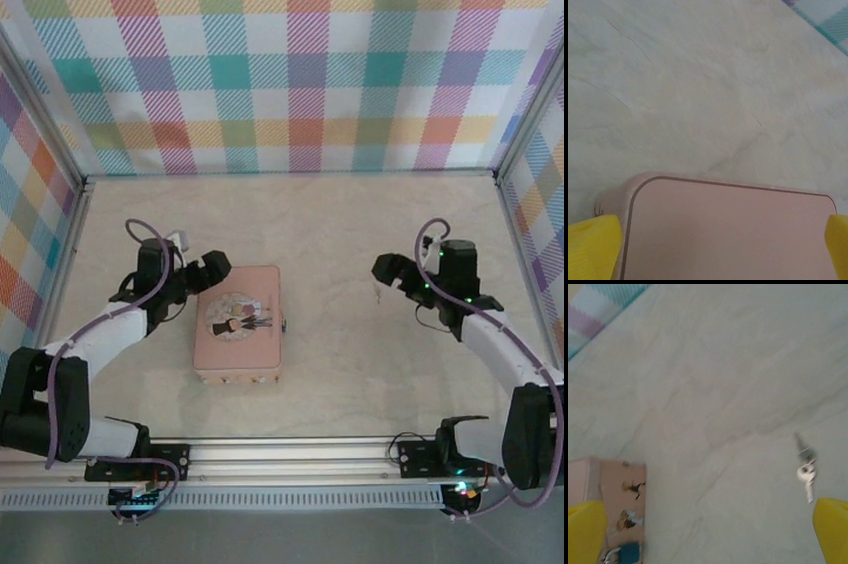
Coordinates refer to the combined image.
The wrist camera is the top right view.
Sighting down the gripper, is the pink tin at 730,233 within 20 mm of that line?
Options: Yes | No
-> No
